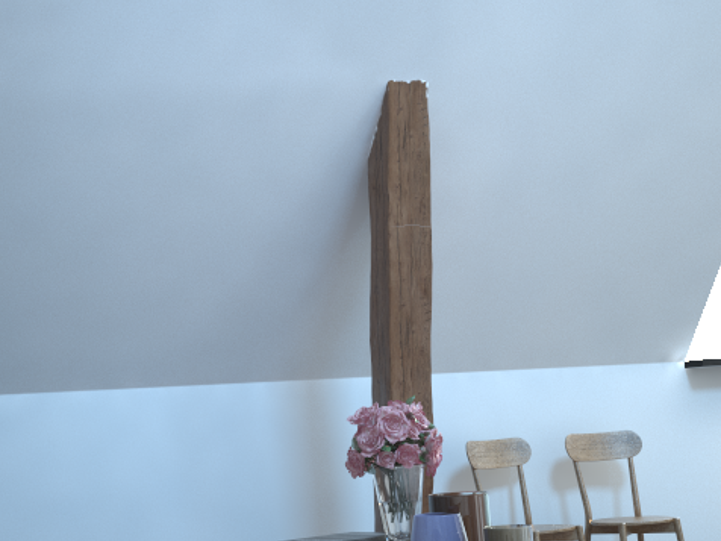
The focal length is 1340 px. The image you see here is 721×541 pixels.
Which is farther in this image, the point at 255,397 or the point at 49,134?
the point at 255,397

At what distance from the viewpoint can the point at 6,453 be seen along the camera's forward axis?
449 cm

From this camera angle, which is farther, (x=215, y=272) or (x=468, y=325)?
(x=468, y=325)

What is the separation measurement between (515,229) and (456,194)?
0.31 metres

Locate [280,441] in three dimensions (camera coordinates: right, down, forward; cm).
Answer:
(-29, 61, 488)

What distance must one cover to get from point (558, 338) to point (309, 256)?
117cm

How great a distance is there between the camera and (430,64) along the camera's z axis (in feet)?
14.4

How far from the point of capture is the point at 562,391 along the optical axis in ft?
17.6

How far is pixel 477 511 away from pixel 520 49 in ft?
6.80

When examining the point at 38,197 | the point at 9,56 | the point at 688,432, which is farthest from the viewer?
the point at 688,432

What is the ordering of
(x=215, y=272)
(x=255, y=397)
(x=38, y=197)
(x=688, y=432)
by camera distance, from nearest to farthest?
(x=38, y=197), (x=215, y=272), (x=255, y=397), (x=688, y=432)

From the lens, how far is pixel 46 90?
3.94 metres

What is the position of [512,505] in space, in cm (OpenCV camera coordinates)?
(57, 88, 521)

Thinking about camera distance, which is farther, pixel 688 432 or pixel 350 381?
pixel 688 432

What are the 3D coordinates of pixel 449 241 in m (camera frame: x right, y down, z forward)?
(0.31, -0.10, 4.82)

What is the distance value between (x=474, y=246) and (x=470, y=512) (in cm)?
215

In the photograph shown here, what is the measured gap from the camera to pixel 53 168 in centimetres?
410

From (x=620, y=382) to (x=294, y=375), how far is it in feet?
4.54

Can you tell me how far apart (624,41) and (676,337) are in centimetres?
142

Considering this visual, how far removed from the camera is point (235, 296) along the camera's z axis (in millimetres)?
4624

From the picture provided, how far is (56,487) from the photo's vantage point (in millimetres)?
4544

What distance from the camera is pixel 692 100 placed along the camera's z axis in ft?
15.9

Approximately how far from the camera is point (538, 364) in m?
5.32
